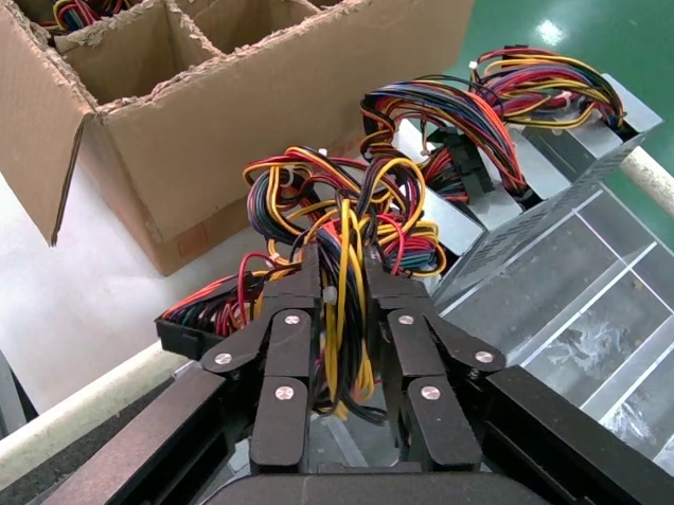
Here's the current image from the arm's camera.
[INFO] lens-to-pixel (209,128) distance (m): 0.33
[INFO] Euclidean pixel (572,321)–pixel (635,417) (m): 0.12
[INFO] pixel (572,321) distance from lens (m): 0.55
[INFO] pixel (518,320) z-depth (m): 0.53
[INFO] closer: pixel (141,260) or pixel (602,342): pixel (141,260)
